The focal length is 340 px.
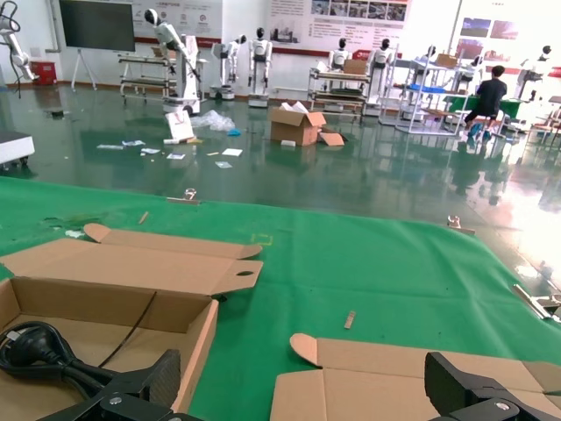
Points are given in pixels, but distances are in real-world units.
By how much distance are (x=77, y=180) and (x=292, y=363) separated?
286.8cm

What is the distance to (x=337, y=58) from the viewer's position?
5623 mm

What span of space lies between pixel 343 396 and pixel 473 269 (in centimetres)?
37.2

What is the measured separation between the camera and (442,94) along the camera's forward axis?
4.989 metres

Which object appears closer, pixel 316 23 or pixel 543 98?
pixel 543 98

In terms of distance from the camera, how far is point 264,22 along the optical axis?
5773 mm

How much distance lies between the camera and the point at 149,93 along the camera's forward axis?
5792 mm

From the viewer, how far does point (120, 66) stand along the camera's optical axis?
18.798ft

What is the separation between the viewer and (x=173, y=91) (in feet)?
17.410

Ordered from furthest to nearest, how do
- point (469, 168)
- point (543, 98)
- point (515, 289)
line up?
point (543, 98)
point (469, 168)
point (515, 289)

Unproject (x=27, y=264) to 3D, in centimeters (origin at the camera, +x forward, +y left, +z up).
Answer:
(41.6, 31.2, -6.3)

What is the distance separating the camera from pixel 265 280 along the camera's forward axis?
509mm

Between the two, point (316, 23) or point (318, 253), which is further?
point (316, 23)

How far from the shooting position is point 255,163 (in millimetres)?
3434

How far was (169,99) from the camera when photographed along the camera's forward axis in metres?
4.964

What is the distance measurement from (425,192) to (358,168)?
0.729 m

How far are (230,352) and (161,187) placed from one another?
254.8cm

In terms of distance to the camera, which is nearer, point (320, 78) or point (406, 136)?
point (406, 136)

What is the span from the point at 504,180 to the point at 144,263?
166.96 inches

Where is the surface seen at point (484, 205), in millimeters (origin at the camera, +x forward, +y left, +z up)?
(3133, -1855, 66)

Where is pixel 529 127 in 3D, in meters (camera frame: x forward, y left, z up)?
(5.123, -3.721, 1.286)

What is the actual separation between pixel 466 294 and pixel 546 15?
6.248 meters

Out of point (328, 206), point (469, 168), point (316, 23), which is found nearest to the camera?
point (328, 206)
